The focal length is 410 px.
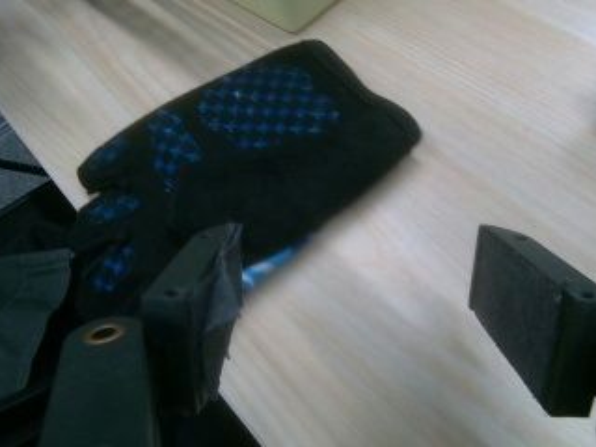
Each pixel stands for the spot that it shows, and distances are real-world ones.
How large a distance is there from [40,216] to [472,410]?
391mm

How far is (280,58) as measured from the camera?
16.1cm

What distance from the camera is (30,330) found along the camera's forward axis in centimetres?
22.6

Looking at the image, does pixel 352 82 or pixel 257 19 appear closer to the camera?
pixel 352 82

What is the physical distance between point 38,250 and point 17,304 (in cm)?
4.4

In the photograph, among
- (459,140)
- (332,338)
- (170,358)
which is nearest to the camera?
(170,358)

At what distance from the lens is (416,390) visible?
11.4 cm

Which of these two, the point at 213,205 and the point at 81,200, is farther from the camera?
the point at 81,200

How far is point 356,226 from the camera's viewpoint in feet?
0.46

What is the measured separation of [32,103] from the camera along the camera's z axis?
19.2 centimetres

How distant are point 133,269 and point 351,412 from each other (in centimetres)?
8.2

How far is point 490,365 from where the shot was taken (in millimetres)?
113

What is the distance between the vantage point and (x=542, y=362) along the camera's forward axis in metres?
0.07

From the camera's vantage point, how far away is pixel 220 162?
14.6cm

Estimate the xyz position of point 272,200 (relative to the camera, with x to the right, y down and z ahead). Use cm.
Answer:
(-0.8, -0.8, 13.5)

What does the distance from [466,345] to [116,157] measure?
14.0cm

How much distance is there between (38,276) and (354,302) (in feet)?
0.68

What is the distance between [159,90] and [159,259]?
87mm

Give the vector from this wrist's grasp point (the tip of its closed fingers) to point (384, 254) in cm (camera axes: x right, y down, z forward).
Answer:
(1.4, 0.4, 2.1)

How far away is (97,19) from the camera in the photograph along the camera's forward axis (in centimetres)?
21.1

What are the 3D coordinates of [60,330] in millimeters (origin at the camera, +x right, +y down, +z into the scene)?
(-130, 59, 229)

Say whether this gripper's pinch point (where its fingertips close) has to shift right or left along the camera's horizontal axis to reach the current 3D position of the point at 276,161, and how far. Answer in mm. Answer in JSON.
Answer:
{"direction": "left", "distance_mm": 22}

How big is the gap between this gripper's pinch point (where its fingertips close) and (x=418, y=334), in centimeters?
3.6

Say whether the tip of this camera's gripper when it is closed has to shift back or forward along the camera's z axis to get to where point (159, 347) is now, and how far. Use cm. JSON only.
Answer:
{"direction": "back", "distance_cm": 4.7}

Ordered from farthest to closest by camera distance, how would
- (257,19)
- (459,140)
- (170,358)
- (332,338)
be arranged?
(257,19)
(459,140)
(332,338)
(170,358)

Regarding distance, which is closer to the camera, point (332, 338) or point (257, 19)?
point (332, 338)

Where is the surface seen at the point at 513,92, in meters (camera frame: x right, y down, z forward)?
(0.084, -0.051, 0.152)
